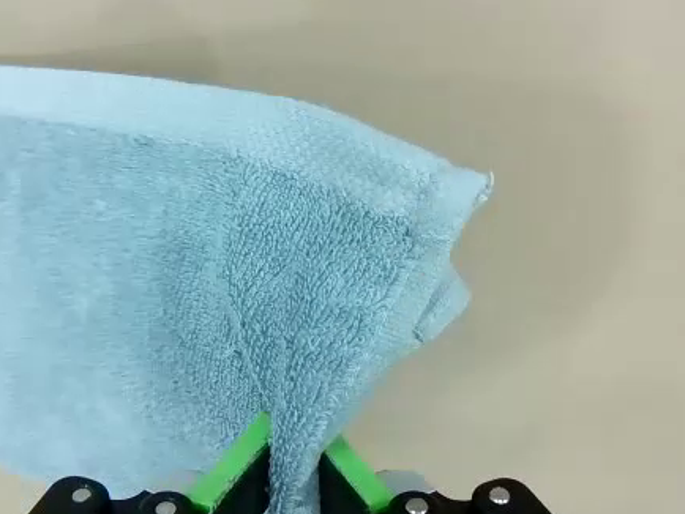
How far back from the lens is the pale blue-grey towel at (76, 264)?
around 18.5 cm
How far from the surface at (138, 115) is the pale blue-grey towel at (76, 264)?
around 5.8 cm
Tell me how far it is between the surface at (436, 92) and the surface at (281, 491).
around 17.5 cm
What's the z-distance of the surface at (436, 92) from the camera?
around 23.7 cm
